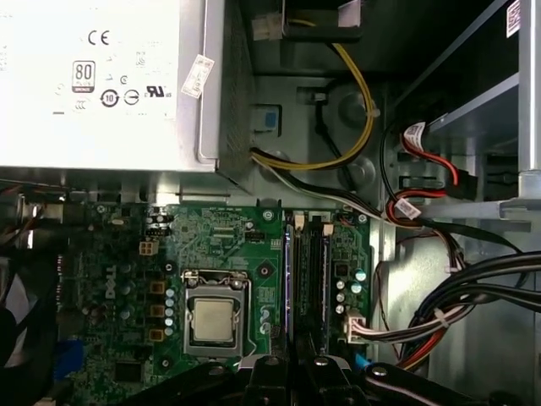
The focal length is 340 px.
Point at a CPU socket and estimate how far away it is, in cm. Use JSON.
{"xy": [216, 298], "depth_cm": 25.4}
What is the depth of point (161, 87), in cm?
12.1
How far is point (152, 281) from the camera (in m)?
0.260
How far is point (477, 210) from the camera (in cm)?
13.8
